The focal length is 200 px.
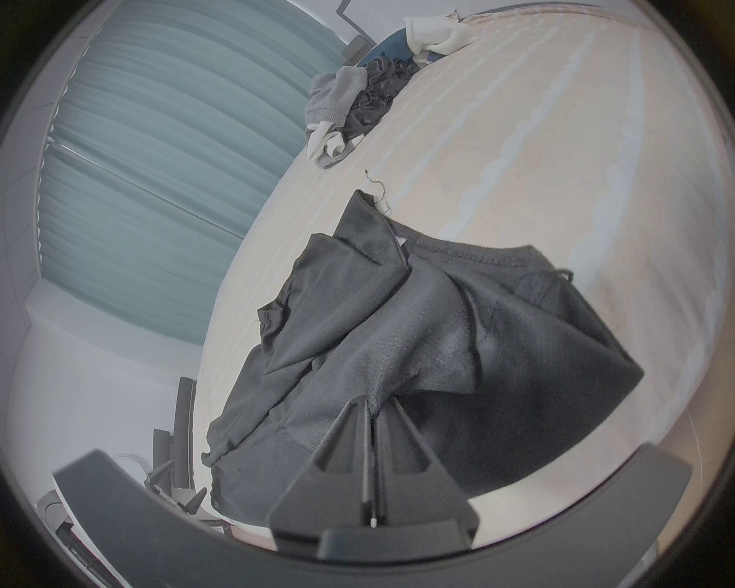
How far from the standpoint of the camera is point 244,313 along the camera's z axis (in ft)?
1.37

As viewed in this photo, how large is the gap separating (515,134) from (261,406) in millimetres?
348

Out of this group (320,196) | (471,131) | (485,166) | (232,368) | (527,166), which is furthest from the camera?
(232,368)

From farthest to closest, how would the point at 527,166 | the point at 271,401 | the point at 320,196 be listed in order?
the point at 320,196 > the point at 271,401 > the point at 527,166

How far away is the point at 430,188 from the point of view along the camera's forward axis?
0.476 ft

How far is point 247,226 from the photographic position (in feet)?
4.75

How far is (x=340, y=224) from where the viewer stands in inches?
7.82

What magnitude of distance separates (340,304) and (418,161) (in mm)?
156

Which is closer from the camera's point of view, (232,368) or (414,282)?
(414,282)

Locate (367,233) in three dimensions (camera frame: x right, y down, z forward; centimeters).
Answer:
(0.0, -5.3, 16.8)

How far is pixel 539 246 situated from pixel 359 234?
13.8cm

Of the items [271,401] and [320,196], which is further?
[320,196]

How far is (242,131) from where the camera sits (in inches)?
39.83

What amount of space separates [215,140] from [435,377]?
182.4cm

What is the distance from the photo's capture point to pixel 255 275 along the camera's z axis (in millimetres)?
466

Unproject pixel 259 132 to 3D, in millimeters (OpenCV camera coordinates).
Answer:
(-768, -1155, 1065)

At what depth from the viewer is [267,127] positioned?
3.486 feet

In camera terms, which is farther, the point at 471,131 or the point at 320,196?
the point at 320,196

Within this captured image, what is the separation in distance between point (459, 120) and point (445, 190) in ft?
0.34

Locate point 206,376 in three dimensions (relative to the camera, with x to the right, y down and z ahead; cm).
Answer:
(-67.5, 34.6, 65.5)

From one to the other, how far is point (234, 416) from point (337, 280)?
0.918ft

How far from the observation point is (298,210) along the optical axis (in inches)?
15.44

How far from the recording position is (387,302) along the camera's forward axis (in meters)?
0.12
